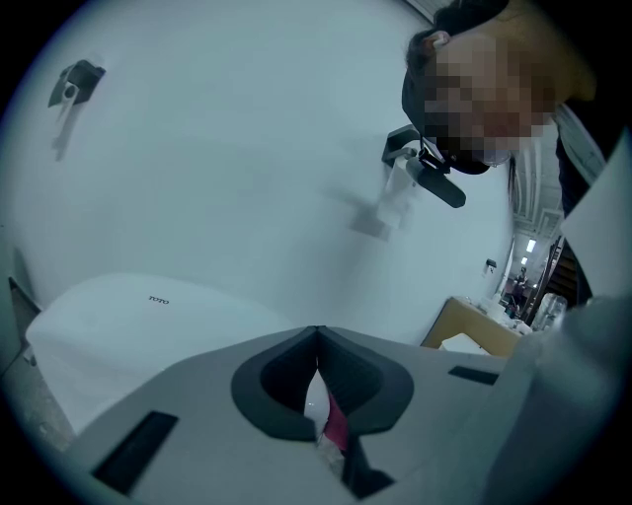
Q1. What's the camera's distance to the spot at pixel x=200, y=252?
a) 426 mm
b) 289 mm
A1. b

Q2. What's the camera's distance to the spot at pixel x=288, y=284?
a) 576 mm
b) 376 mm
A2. b

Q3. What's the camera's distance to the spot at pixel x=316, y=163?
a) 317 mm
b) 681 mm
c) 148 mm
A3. a

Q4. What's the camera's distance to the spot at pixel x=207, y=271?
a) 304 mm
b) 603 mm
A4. a

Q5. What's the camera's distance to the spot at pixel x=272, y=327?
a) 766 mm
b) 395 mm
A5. b

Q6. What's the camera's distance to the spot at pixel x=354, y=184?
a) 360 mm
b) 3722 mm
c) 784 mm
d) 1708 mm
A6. a

